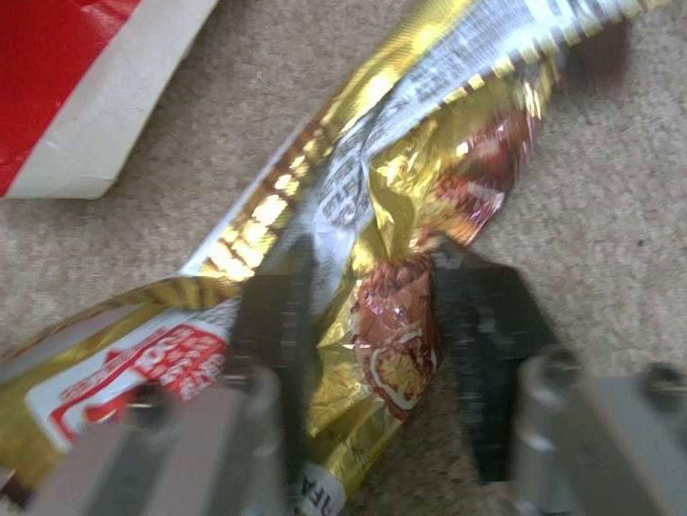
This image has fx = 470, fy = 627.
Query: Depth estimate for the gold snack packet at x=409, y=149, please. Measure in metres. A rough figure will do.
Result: 0.14 metres
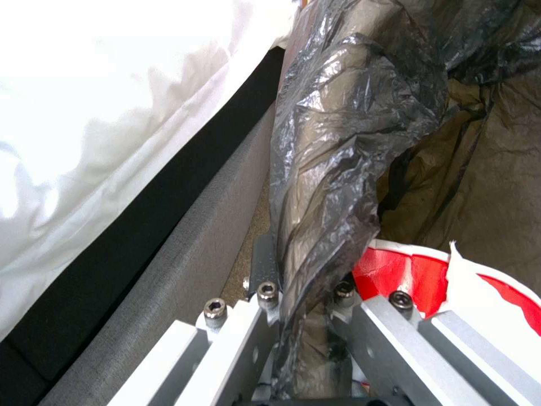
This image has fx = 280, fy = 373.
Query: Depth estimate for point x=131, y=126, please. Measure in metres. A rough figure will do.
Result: 0.26 metres
